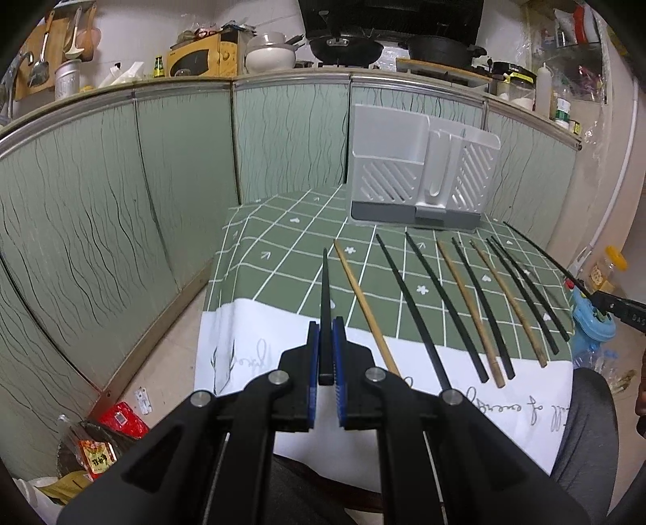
Verify: the spot at 516,273 has smaller depth from the camera than the spot at 304,174. Return JSON. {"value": true}
Report the depth difference of the spot at 113,286 with respect to the spot at 252,324. Report lengths in centimeters. Return JSON. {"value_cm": 24.8}
Could you tell me how far apart the spot at 165,182 and the spot at 252,324 really are, in centimeters? Return JSON. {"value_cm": 62.2}
How far does the camera sit from the spot at 437,219, in centimeters? Return JSON. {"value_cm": 36.3}
What's the straight distance from the spot at 516,273 over to the spot at 443,177, in centimeters? Return JSON. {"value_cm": 19.0}
